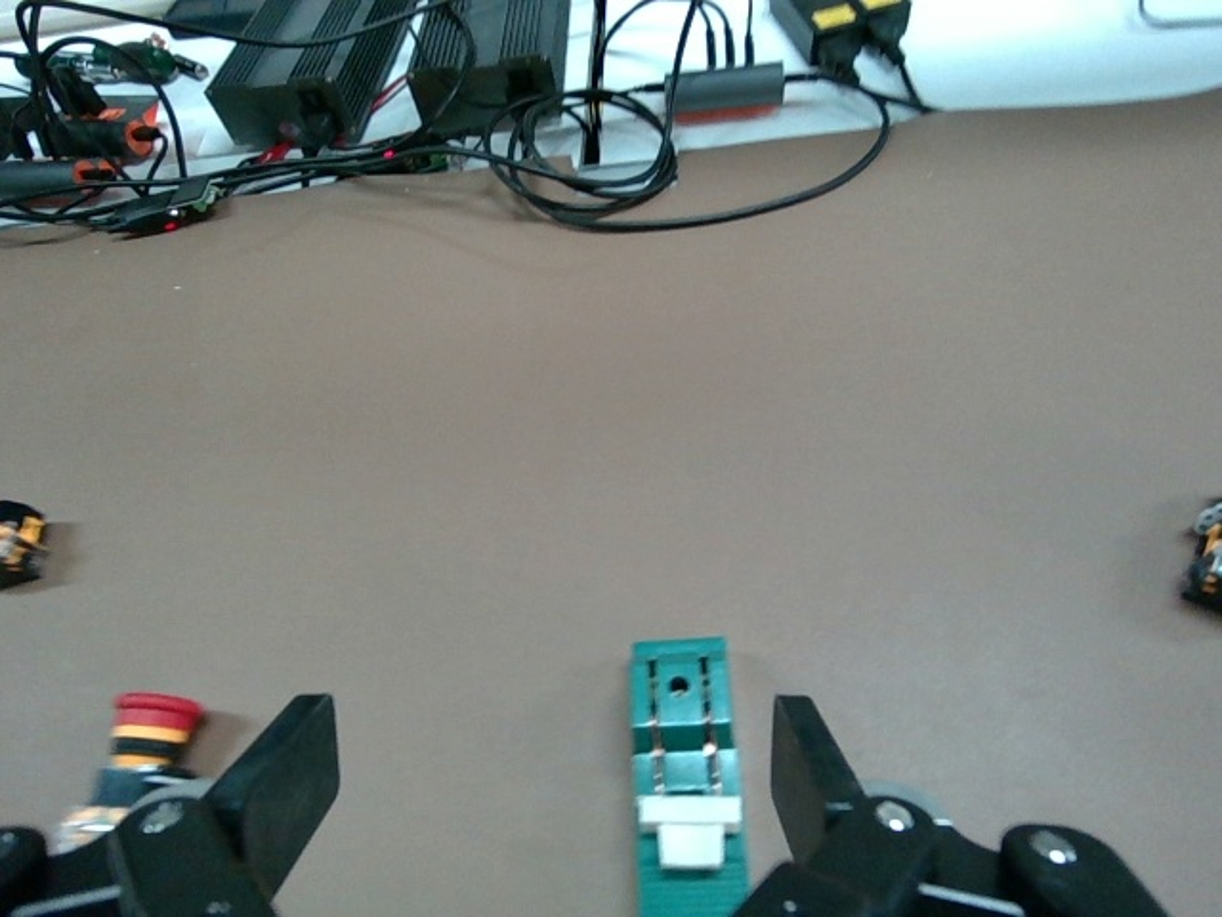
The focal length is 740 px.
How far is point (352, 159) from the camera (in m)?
0.603
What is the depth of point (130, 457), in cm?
47.6
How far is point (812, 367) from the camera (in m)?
0.443
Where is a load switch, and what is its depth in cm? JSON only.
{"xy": [684, 786], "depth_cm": 29.3}
